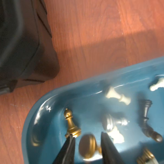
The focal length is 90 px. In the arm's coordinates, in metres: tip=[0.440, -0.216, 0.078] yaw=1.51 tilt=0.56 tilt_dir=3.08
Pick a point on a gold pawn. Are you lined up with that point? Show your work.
Gold pawn: at (71, 123)
Where the gripper would land: (89, 118)
Gap right in the image ≈ -0.028 m
Gap up in the image ≈ -0.004 m
Image right, in the arm's axes = (cos(yaw), sin(yaw)) = (cos(1.51), sin(1.51)) = (0.061, 0.998)
Image up, in the arm's axes = (-sin(yaw), cos(yaw)) = (-0.998, 0.061)
Move = gap right * image right + gap up * image up = -0.028 * (0.061, 0.998) + (-0.004) * (-0.998, 0.061) = (0.002, -0.028) m
Target = tip + move = (0.440, -0.216) + (0.002, -0.028) = (0.442, -0.244) m
Distance to move = sqrt(0.002^2 + (-0.028)^2) = 0.028 m
Lined up (within 0.02 m)? 0.028 >= 0.02, so no
